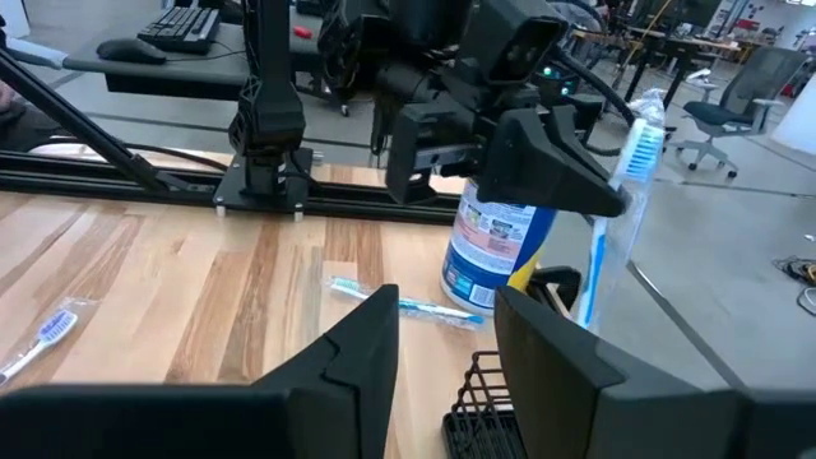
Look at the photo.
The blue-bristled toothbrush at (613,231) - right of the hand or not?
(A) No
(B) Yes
B
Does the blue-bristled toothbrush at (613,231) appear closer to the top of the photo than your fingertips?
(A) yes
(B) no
A
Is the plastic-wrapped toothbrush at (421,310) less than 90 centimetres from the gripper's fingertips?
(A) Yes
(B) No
A
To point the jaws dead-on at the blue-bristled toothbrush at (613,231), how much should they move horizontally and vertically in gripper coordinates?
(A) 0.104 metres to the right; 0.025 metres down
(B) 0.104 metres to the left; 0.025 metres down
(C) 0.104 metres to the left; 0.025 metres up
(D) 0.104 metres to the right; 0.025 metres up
A
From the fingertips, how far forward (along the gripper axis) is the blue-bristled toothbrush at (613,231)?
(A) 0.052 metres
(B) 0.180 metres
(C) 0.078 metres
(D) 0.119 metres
D
